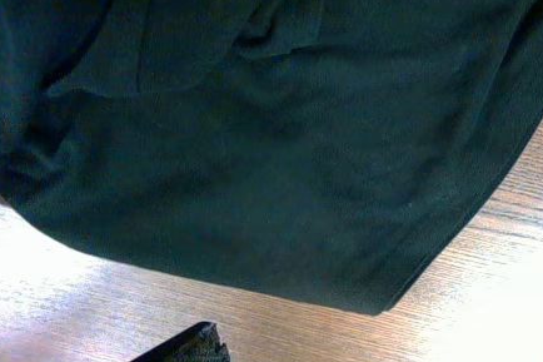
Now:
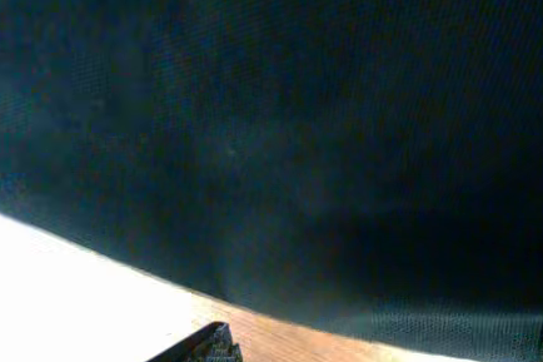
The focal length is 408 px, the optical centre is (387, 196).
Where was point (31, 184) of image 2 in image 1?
[148, 252]
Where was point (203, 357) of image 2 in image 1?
on the gripper
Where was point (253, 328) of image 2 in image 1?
[245, 298]
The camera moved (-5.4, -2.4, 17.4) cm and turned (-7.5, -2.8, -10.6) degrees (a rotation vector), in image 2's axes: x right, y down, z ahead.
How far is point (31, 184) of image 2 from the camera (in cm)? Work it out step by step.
In image 1: (148, 252)
Lens distortion: small
With the camera's turn undone = (148, 252) rotated by (7.5, 2.8, 10.6) degrees = (173, 156)
Disparity in x = 173 - 31 = 142 px
Pixels from centre = 173 - 387 = -214 px
Depth = (focal length * move right - pixels from centre * move ahead) / disparity = (408 * (-5.4) - (-214) * 17.4) / 142 = (-2203.2 - (-3723.6)) / 142 = 1520.4 / 142 = 10.7 cm
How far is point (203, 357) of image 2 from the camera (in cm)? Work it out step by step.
In image 1: it moves with the camera, so can't triangulate
Depth ≈ 8.0 cm
